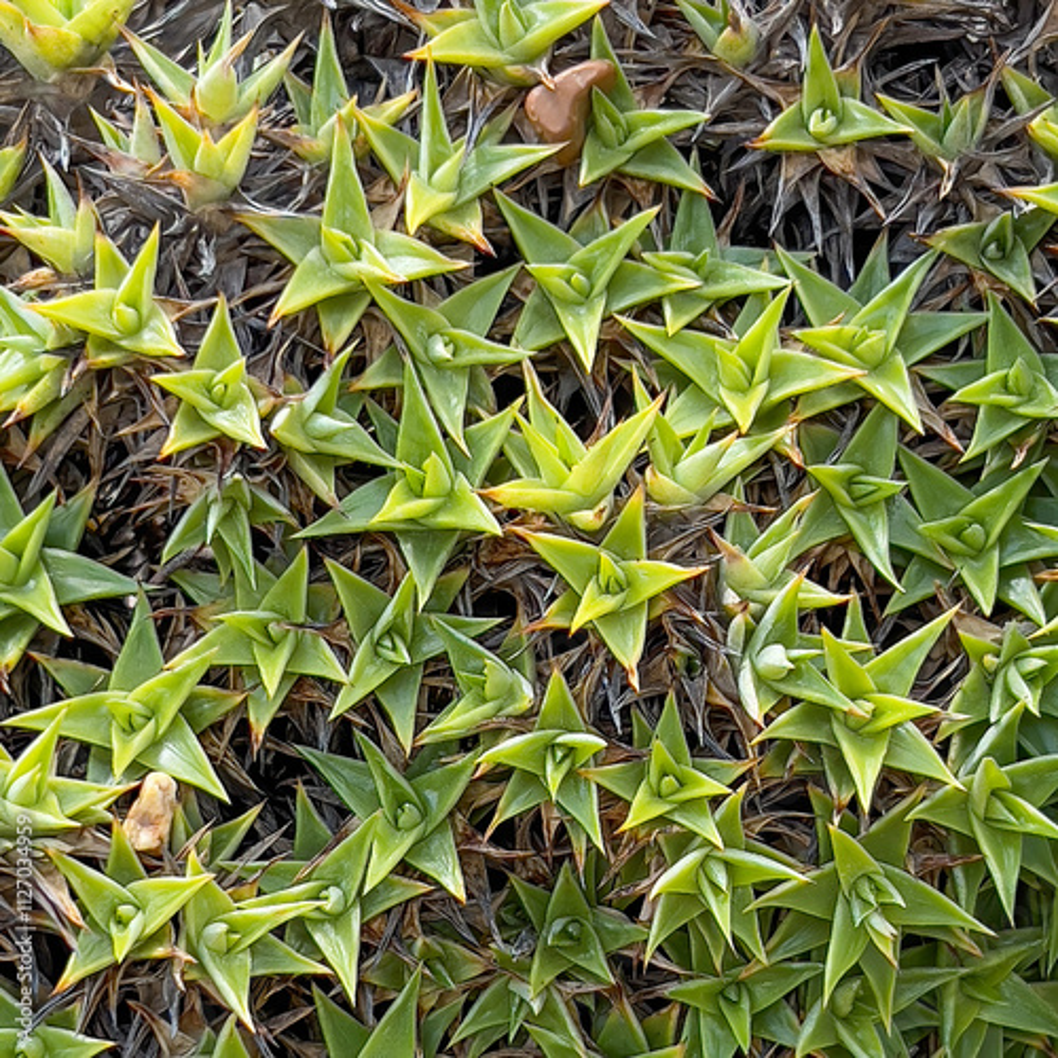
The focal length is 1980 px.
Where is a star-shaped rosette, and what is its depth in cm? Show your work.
Position in the image: (424, 487)
Opposite edges: (396, 538), (508, 409)
Apparent span = sqrt((508 - 396)^2 + (538 - 409)^2) = 171 px
Physical span: about 3.1 cm
Depth = focal length * physical span / apparent span = 1980 * 3.1 / 171 = 35.9 cm
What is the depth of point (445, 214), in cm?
35.9
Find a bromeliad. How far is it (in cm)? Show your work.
Position in the image: (610, 582)
Opposite edges: (597, 544), (637, 684)
Apparent span = sqrt((637 - 597)^2 + (684 - 544)^2) = 146 px
Physical span: about 2.5 cm
Depth = focal length * physical span / apparent span = 1980 * 2.5 / 146 = 33.9 cm
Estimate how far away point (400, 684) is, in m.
0.36
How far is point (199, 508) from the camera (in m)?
0.36
